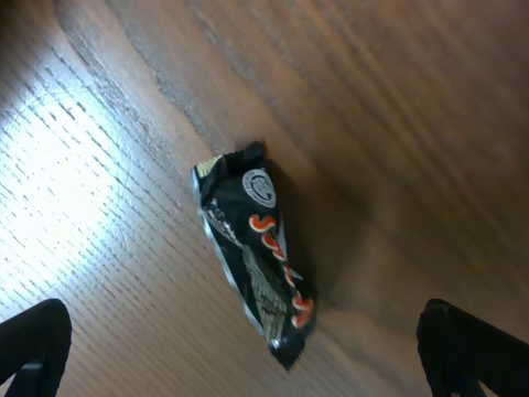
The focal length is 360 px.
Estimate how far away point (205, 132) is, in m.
0.142
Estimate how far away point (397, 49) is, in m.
0.128
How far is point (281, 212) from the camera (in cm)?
14.9
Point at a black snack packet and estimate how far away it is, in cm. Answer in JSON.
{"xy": [235, 191], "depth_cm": 12.5}
